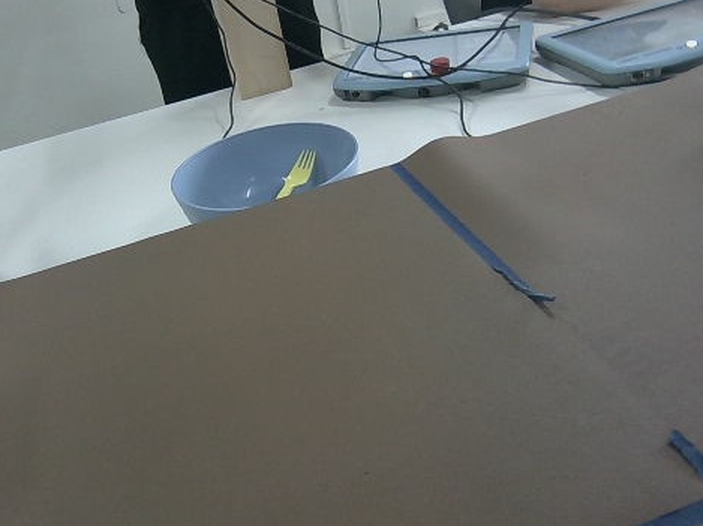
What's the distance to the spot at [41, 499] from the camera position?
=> The camera is 0.374 m from the spot at [41, 499].
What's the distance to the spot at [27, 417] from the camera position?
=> The camera is 0.431 m from the spot at [27, 417].
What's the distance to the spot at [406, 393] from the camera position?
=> The camera is 0.400 m from the spot at [406, 393].
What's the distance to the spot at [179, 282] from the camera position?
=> The camera is 0.534 m from the spot at [179, 282].
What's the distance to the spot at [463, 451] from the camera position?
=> The camera is 0.361 m from the spot at [463, 451].
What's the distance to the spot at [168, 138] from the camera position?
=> The camera is 1.077 m from the spot at [168, 138].
